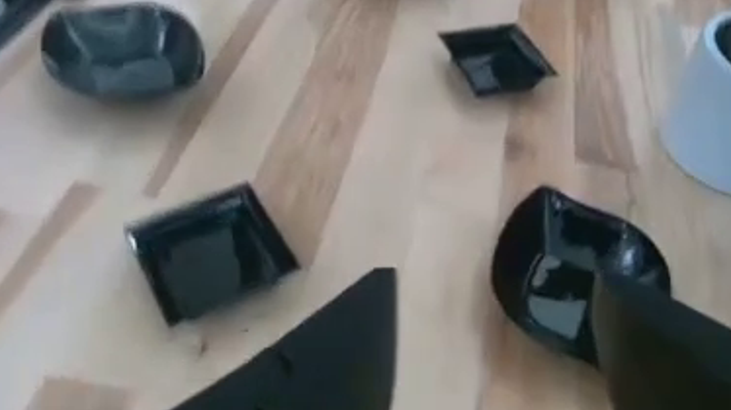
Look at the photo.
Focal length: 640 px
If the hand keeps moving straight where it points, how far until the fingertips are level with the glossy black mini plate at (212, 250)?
Around 17.6 cm to go.

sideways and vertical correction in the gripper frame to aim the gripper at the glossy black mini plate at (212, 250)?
It's 11.8 cm to the left and 7.7 cm down.

